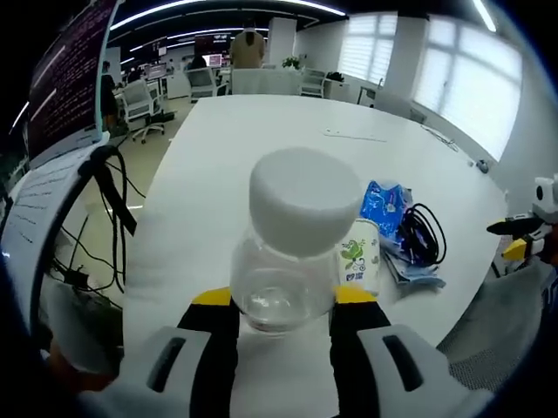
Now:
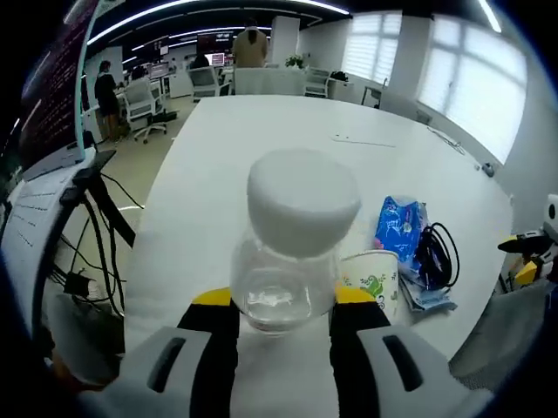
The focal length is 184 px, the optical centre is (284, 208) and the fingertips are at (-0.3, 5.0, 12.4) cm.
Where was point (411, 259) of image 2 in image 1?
[394, 234]
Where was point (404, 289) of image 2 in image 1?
[389, 262]
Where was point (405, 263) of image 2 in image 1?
[389, 238]
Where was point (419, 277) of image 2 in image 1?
[403, 251]
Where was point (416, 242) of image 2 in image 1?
[399, 221]
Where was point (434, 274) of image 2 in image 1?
[419, 251]
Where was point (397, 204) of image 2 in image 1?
[381, 187]
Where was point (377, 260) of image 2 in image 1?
[358, 228]
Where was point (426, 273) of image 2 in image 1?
[410, 248]
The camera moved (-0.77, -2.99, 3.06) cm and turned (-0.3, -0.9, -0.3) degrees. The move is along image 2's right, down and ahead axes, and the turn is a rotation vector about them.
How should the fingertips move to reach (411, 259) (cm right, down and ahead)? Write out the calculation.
Same point in image 1: (394, 234)
Lens distortion: too large to triangulate
Estimated depth ≈ 19.2 cm
Right of the camera ≈ 16.5 cm
Down from the camera ≈ 6.7 cm
Offset = (right, down, depth) − fingertips = (16.5, 6.7, 19.2) − (-0.3, 5.0, 12.4) = (16.8, 1.7, 6.8) cm
Between the fingers? no
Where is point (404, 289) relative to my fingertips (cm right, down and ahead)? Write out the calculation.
Same point in image 1: (389, 262)
Lens distortion: too large to triangulate
Estimated depth ≈ 18.9 cm
Right of the camera ≈ 16.1 cm
Down from the camera ≈ 10.9 cm
Offset = (right, down, depth) − fingertips = (16.1, 10.9, 18.9) − (-0.3, 5.0, 12.4) = (16.4, 5.9, 6.5) cm
Between the fingers? no
